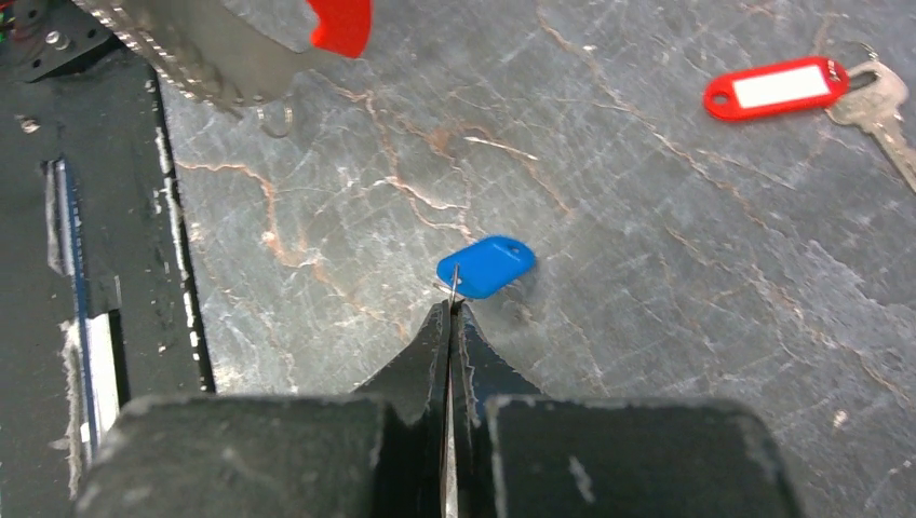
Query: If a bug swapped left and right in a detector, which object would it wrongly call the right one, the red-and-white tag at (803, 83) or the blue-tagged key at (494, 261)?
Result: the blue-tagged key
Query: Suppose the red-and-white tag at (803, 83) was accidentally set down in the blue-tagged key at (494, 261)'s spot. To return it, should it go right or left in this view?
Result: right
